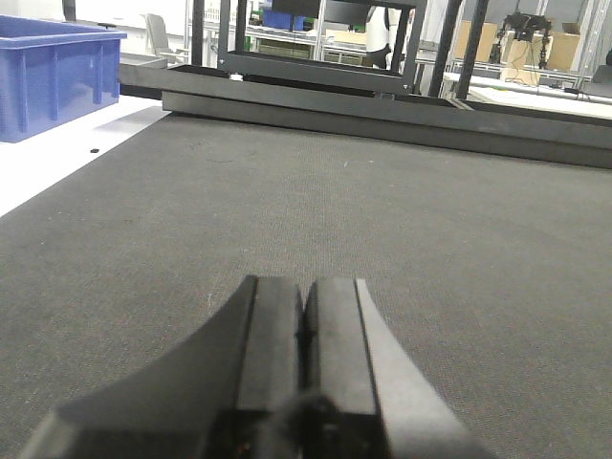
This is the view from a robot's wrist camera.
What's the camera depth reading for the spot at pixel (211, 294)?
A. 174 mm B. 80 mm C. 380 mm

C.

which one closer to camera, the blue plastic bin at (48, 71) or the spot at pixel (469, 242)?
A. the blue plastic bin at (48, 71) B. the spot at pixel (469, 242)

B.

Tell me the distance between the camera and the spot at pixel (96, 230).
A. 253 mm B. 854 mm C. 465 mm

C.

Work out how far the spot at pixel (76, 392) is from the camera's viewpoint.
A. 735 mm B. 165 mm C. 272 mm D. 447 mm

C.

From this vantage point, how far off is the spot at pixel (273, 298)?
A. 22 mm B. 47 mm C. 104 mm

C.

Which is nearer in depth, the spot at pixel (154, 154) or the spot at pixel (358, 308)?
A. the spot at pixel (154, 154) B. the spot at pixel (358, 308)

B.

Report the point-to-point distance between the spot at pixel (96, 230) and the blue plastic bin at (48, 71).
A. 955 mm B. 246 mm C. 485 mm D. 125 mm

C.

